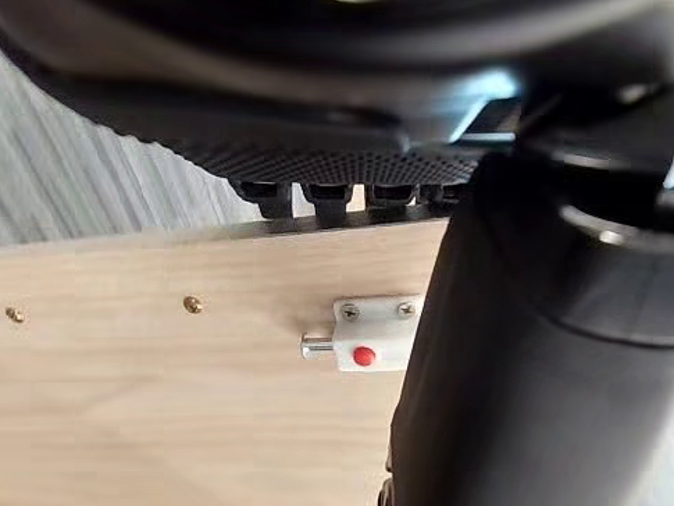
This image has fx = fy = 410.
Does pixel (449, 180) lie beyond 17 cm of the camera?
no
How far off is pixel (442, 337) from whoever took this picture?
The camera is 5.6 cm from pixel (442, 337).
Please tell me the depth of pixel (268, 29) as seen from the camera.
The depth is 4.6 cm.
